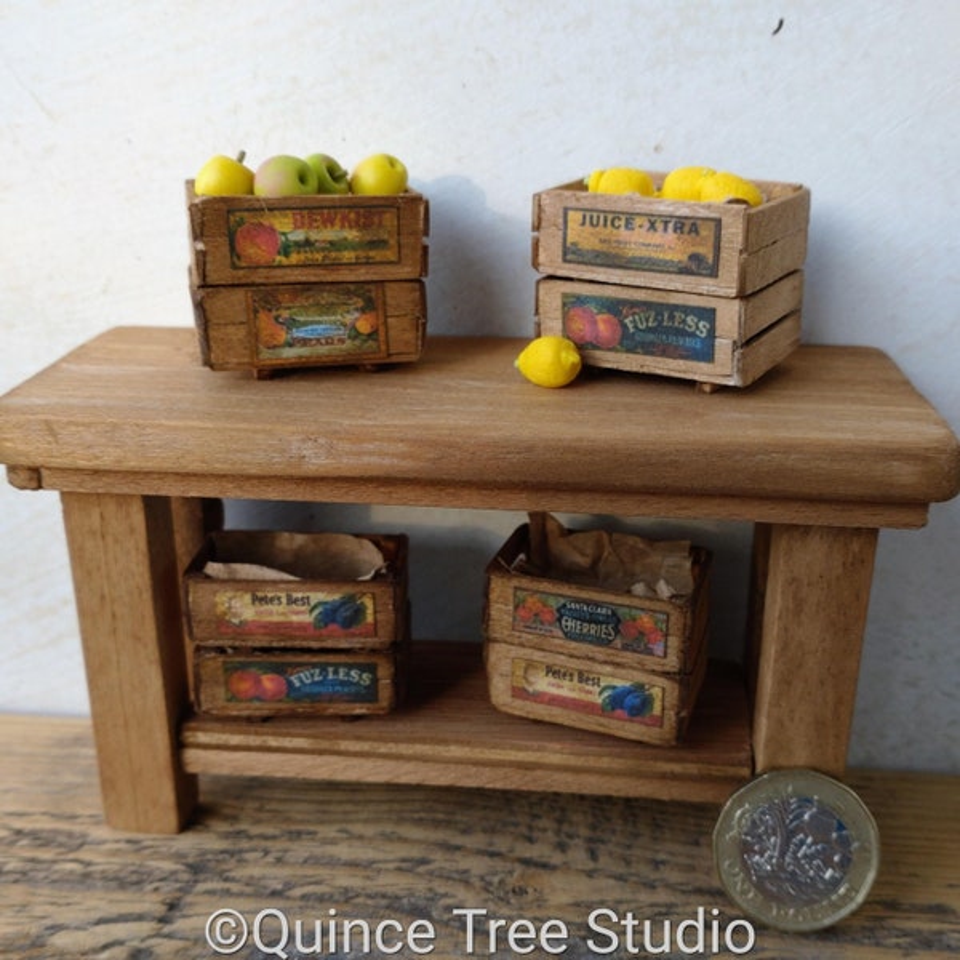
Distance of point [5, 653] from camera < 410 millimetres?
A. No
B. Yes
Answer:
B
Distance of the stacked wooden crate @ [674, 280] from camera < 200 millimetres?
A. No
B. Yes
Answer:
A
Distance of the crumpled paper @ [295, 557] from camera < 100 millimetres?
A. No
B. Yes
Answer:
A
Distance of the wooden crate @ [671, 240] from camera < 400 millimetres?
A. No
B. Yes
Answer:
B
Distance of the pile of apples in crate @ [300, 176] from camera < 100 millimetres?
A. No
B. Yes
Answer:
A
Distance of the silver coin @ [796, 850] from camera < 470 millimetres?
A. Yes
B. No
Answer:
A
